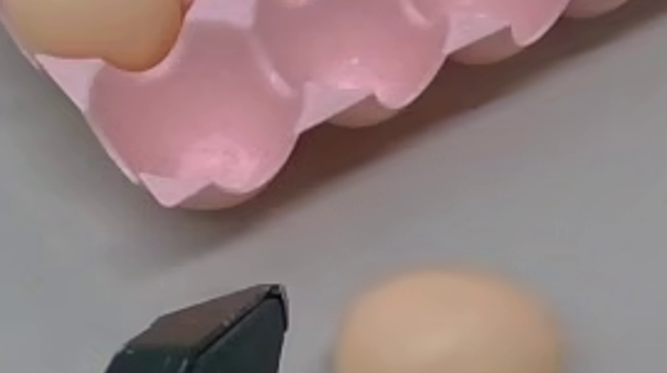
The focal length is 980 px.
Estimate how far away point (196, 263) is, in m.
0.231
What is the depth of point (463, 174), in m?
0.262
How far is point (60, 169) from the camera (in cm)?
24.2
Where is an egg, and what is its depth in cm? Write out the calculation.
Location: (445, 354)
Endpoints: (334, 358), (562, 358)
Apparent size = 562 - 334 = 228 px
Physical size: about 4.8 cm
Depth = focal length * physical size / apparent size = 980 * 4.8 / 228 = 20.6 cm
